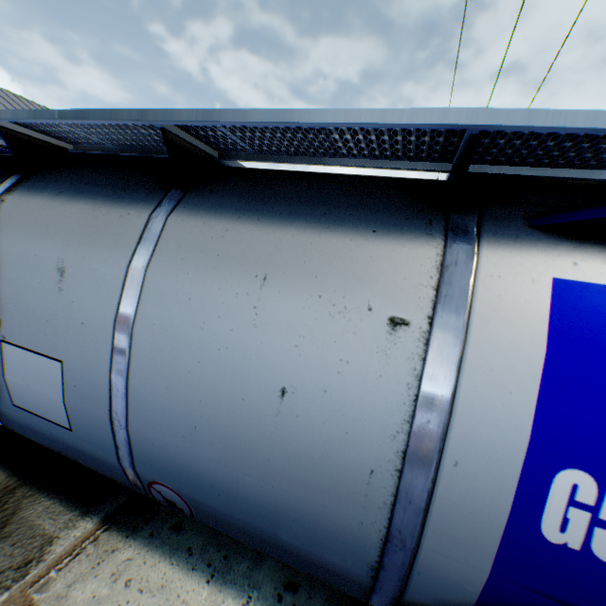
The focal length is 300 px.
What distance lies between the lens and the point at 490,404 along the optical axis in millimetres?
1155

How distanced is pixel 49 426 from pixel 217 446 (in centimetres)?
143

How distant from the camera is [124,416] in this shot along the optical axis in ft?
5.81

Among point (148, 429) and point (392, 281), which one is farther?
point (148, 429)

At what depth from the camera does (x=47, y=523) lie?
7.77 ft

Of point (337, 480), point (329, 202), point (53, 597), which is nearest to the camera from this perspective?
point (337, 480)

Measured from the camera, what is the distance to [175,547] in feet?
7.63

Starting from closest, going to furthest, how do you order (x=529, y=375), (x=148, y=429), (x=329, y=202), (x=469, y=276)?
(x=529, y=375)
(x=469, y=276)
(x=329, y=202)
(x=148, y=429)

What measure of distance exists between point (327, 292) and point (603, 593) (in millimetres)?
1487

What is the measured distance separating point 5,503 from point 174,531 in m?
1.41

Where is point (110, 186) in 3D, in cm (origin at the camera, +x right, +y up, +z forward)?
(-130, 79, 204)

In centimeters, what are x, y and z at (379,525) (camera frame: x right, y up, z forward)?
(34, -98, 134)

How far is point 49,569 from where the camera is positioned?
206 centimetres

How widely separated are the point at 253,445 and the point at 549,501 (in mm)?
1209

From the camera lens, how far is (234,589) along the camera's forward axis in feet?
6.91

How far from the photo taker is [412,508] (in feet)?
4.18

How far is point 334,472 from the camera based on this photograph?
1.37 metres

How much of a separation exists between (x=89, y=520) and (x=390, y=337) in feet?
9.44

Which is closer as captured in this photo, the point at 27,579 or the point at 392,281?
the point at 392,281

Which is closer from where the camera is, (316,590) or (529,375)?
(529,375)

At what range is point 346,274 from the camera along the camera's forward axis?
4.58 ft

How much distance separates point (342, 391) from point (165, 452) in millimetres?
1135

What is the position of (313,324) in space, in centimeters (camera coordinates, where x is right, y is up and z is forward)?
(5, -10, 138)
